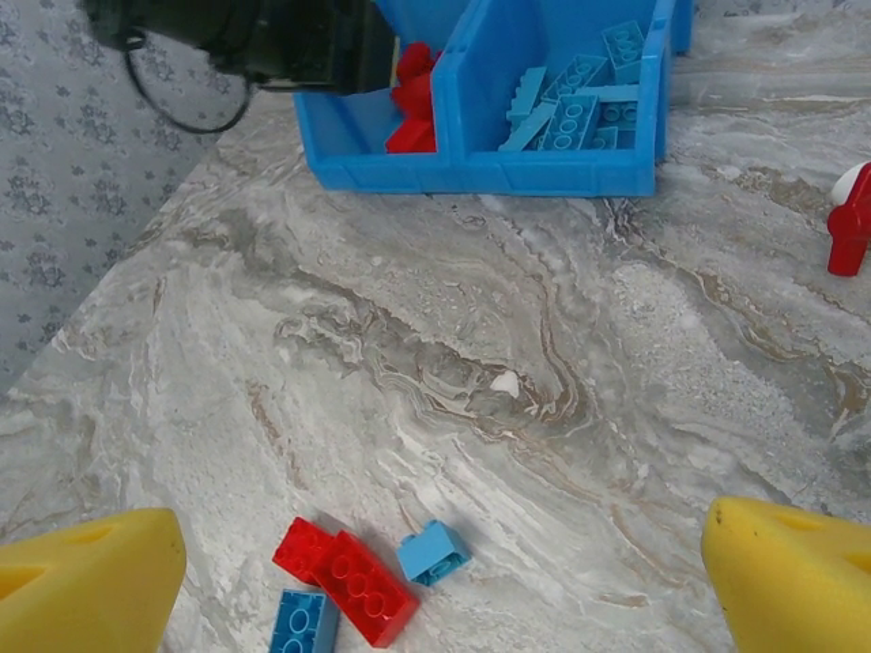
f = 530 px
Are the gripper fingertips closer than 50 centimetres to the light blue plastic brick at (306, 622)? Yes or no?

yes

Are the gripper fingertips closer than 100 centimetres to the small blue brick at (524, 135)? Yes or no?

yes

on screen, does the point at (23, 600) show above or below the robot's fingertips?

below

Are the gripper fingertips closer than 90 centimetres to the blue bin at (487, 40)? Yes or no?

yes

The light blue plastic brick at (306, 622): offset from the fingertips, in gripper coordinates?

left by 8.0 centimetres, then down by 22.8 centimetres, then forward by 14.5 centimetres

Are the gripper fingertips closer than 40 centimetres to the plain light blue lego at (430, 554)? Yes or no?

yes

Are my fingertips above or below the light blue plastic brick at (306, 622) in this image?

above

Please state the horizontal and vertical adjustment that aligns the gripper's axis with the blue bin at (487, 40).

right by 4.2 centimetres, then up by 10.0 centimetres

